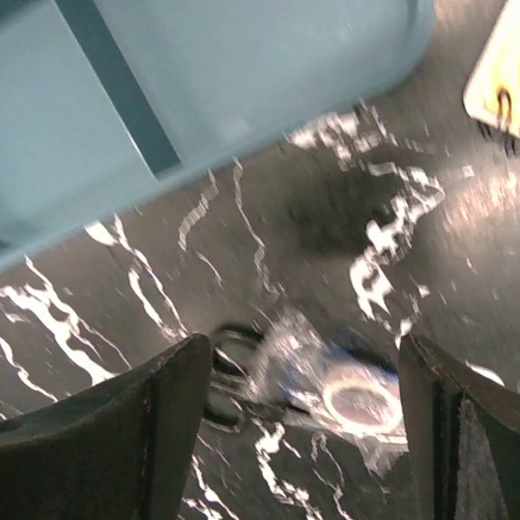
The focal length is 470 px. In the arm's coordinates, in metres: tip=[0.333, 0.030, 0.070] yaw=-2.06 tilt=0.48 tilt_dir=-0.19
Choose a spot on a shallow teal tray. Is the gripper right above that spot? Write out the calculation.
Shallow teal tray: at (92, 106)
Spot straight below the gripper: (327, 274)
Offset right in the image ≈ -0.093 m
Offset up in the image ≈ 0.067 m
Image right, in the arm's axes = (cos(yaw), sin(yaw)) = (cos(-2.06), sin(-2.06)) = (-0.470, -0.883)
Image up, in the arm's axes = (-sin(yaw), cos(yaw)) = (0.883, -0.470)
Move = offset right * image right + offset up * image up = -0.093 * (-0.470, -0.883) + 0.067 * (0.883, -0.470) = (0.103, 0.051) m
New position = tip + move = (0.333, 0.030) + (0.103, 0.051) = (0.436, 0.081) m
Distance to move = sqrt(0.103^2 + 0.051^2) = 0.115 m
Lined up (within 0.02 m)? 0.115 >= 0.02, so no
